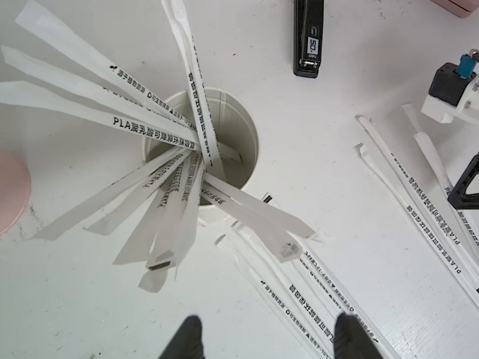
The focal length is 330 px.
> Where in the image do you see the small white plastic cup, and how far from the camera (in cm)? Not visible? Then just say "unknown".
(x=242, y=120), 29.4 cm
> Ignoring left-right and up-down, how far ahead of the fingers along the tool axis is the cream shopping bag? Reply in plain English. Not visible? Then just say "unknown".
unknown
